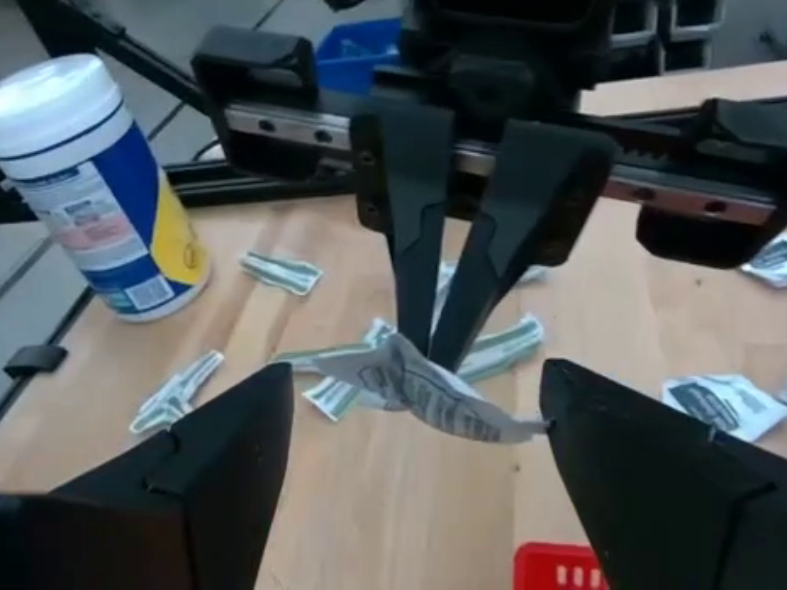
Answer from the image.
Is the red tray @ (565, 565) less than 0.08m from where the fingers end? -> no
